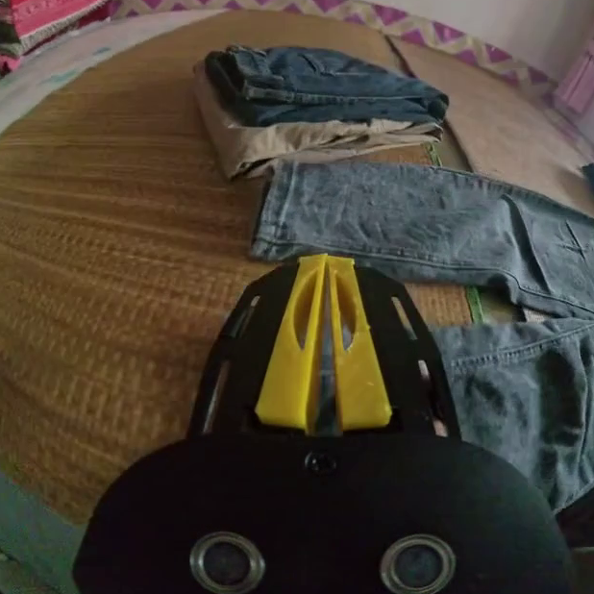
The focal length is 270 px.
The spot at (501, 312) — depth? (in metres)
Approximately 0.280 metres.
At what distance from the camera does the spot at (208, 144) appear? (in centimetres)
Approximately 35.9 centimetres.
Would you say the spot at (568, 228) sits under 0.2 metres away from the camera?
Nope.
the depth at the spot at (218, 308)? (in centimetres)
Approximately 25.3 centimetres.
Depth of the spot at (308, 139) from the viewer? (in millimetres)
Approximately 321 millimetres.
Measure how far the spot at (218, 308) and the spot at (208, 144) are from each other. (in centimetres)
Approximately 26.6 centimetres.
